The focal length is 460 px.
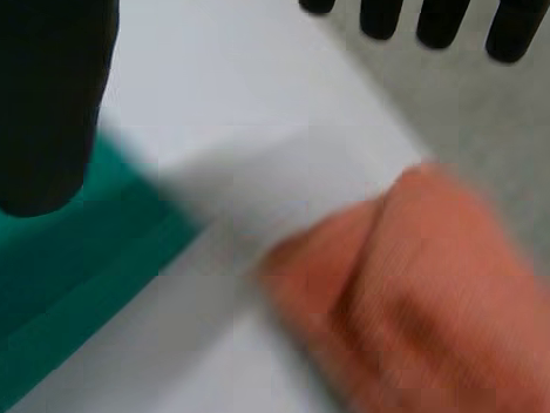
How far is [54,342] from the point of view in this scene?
0.661ft

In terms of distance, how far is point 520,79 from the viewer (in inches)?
20.28

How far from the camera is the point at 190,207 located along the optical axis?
0.291 m

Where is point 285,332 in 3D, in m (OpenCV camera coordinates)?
(0.007, 0.078, 0.292)

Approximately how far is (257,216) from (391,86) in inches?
13.54

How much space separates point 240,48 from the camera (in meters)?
0.445

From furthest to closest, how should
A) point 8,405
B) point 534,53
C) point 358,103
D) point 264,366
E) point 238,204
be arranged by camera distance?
point 358,103, point 534,53, point 238,204, point 264,366, point 8,405

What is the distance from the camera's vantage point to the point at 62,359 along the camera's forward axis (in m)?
0.200

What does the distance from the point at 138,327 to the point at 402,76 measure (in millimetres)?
471

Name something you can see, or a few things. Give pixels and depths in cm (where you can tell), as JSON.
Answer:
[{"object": "green towel", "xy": [4, 288], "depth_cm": 19.9}, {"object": "orange cloth", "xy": [461, 334]}]

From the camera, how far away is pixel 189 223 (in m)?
0.283

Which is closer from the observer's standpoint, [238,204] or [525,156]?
[238,204]

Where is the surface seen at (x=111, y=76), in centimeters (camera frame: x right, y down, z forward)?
(-10.6, -8.4, 30.2)

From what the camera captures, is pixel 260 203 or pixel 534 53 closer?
pixel 260 203

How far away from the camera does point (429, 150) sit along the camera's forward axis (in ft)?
1.954

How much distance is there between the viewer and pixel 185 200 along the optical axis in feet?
0.958

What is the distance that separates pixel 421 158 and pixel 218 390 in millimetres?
453

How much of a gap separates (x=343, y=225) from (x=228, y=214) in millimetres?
77
